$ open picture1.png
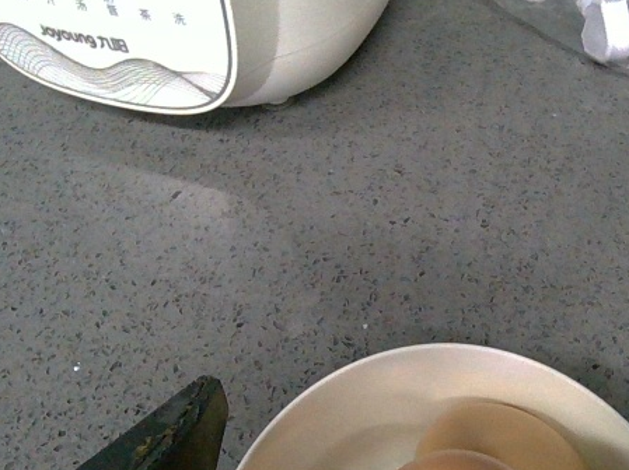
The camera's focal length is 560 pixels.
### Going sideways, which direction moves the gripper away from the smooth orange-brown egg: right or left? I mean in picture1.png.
left

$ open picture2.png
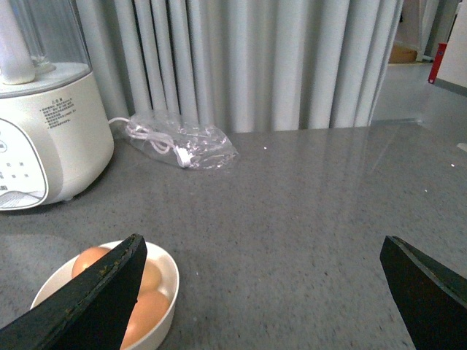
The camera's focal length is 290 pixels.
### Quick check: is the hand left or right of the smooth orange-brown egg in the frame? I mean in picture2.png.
right

